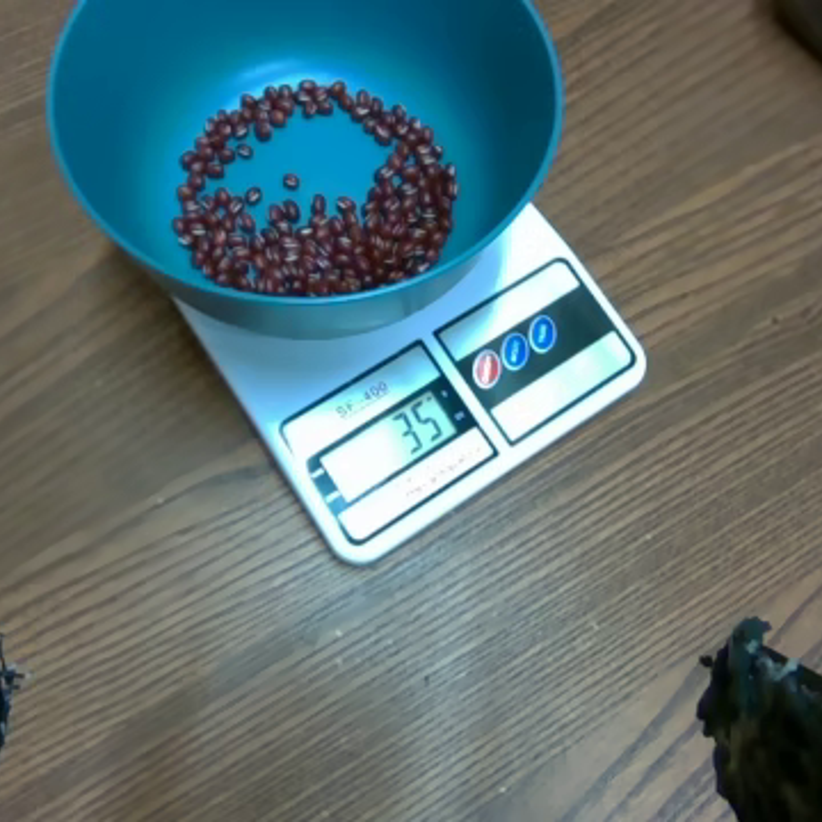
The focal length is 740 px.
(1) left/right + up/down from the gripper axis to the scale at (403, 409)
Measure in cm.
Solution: The gripper should go 1.4 centimeters right and 5.5 centimeters down.
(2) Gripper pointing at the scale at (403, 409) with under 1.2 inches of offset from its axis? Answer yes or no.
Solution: no
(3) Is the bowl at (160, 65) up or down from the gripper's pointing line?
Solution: In the gripper frame, pointing straight at the bowl at (160, 65) requires the gripper to move up.
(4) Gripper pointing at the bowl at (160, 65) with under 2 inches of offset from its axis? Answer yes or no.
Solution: no
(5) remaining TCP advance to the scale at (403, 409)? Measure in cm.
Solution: 19.3 centimeters from the fingertips.
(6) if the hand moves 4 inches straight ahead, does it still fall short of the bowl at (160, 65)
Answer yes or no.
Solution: yes
